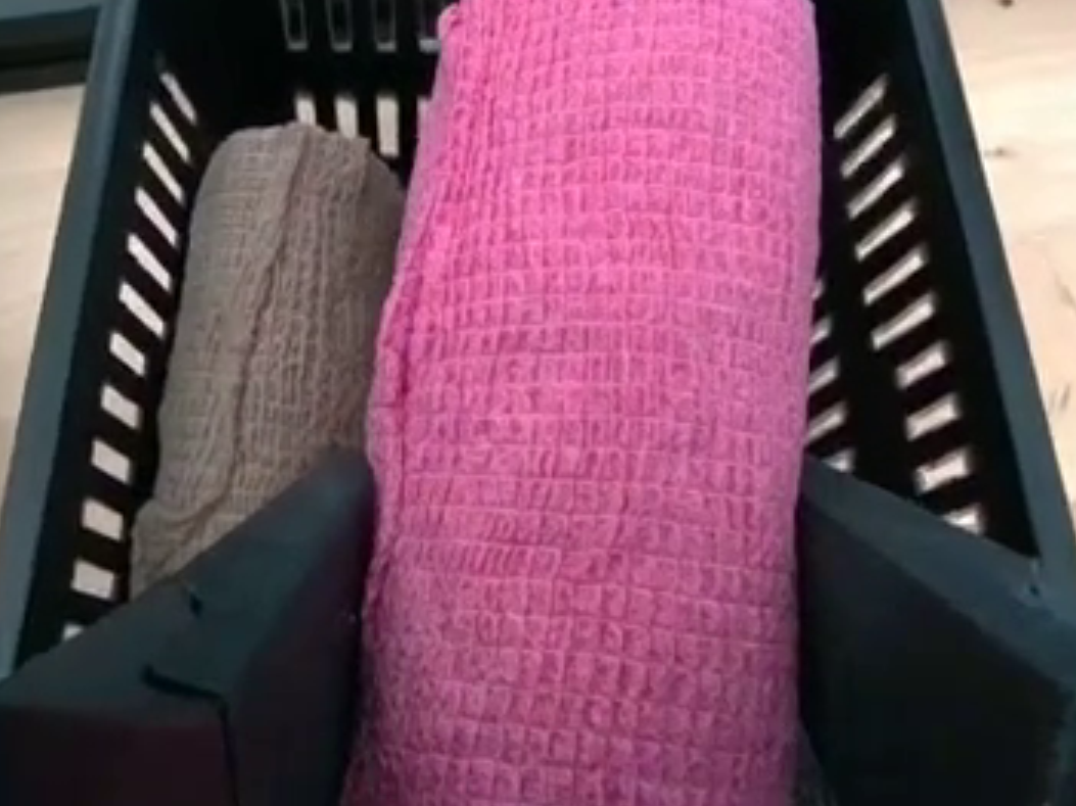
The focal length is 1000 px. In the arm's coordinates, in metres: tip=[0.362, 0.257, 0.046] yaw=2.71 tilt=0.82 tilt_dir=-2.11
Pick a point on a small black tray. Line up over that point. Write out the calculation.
Small black tray: at (93, 329)
Going straight down, the gripper lands at: (566, 483)
Gap right in the image ≈ -0.052 m
Gap up in the image ≈ 0.015 m
Image right, in the arm's axes = (cos(yaw), sin(yaw)) = (cos(2.71), sin(2.71)) = (-0.908, 0.418)
Image up, in the arm's axes = (-sin(yaw), cos(yaw)) = (-0.418, -0.908)
Move = gap right * image right + gap up * image up = -0.052 * (-0.908, 0.418) + 0.015 * (-0.418, -0.908) = (0.041, -0.035) m
Target = tip + move = (0.362, 0.257) + (0.041, -0.035) = (0.403, 0.222) m
Length of the move = sqrt(0.041^2 + (-0.035)^2) = 0.054 m
Lined up before the move (within 0.02 m)? 0.054 >= 0.02, so no
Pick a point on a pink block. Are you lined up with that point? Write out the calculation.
Pink block: at (605, 271)
Going straight down, the gripper lands at: (566, 483)
Gap right in the image ≈ -0.001 m
Gap up in the image ≈ 0.012 m
Image right, in the arm's axes = (cos(yaw), sin(yaw)) = (cos(2.71), sin(2.71)) = (-0.908, 0.418)
Image up, in the arm's axes = (-sin(yaw), cos(yaw)) = (-0.418, -0.908)
Move = gap right * image right + gap up * image up = -0.001 * (-0.908, 0.418) + 0.012 * (-0.418, -0.908) = (-0.004, -0.011) m
Target = tip + move = (0.362, 0.257) + (-0.004, -0.011) = (0.358, 0.246) m
Length of the move = sqrt((-0.004)^2 + (-0.011)^2) = 0.012 m
Lined up (within 0.02 m)? 0.012 < 0.02, so yes
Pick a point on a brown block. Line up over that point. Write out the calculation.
Brown block: at (265, 360)
Going straight down, the gripper lands at: (566, 483)
Gap right in the image ≈ -0.034 m
Gap up in the image ≈ 0.014 m
Image right, in the arm's axes = (cos(yaw), sin(yaw)) = (cos(2.71), sin(2.71)) = (-0.908, 0.418)
Image up, in the arm's axes = (-sin(yaw), cos(yaw)) = (-0.418, -0.908)
Move = gap right * image right + gap up * image up = -0.034 * (-0.908, 0.418) + 0.014 * (-0.418, -0.908) = (0.025, -0.027) m
Target = tip + move = (0.362, 0.257) + (0.025, -0.027) = (0.387, 0.230) m
Length of the move = sqrt(0.025^2 + (-0.027)^2) = 0.037 m
Lined up before the move (within 0.02 m)? 0.037 >= 0.02, so no
